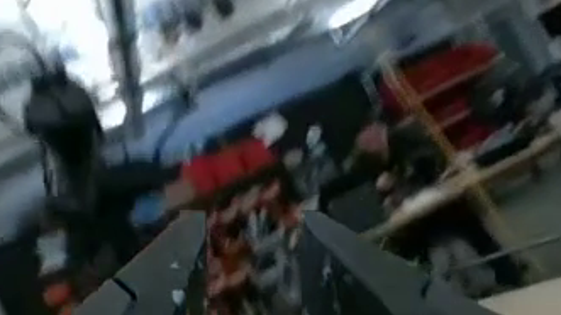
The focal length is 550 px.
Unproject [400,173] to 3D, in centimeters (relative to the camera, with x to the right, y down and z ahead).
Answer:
(61.5, 8.1, 301.7)

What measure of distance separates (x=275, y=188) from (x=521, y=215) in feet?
8.113

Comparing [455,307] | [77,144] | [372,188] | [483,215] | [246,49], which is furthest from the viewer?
[246,49]

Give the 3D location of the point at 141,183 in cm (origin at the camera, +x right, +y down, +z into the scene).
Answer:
(-13.9, 2.6, 53.2)

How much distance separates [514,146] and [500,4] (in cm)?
268.5

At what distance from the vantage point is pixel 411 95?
4.380 metres

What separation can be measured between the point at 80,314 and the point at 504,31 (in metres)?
5.346

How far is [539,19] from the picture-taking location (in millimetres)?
4919

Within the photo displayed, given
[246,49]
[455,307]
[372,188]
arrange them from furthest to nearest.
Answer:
[246,49] → [372,188] → [455,307]

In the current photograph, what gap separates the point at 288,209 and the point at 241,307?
49.0 cm

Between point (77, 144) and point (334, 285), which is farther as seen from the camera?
point (77, 144)

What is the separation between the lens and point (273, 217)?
2.503 metres

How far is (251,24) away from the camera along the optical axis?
15.751ft

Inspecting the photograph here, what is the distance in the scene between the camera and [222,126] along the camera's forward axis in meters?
4.920

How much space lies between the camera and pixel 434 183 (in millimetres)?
2879

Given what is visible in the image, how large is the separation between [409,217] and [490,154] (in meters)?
0.593

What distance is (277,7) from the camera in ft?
15.421

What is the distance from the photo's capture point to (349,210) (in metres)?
2.527

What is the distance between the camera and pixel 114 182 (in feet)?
1.739

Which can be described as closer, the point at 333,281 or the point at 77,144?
the point at 333,281

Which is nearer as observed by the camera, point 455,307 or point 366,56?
point 455,307

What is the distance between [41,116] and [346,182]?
217.7 cm

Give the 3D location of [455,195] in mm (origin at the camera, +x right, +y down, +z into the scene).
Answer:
(751, 165, 2562)
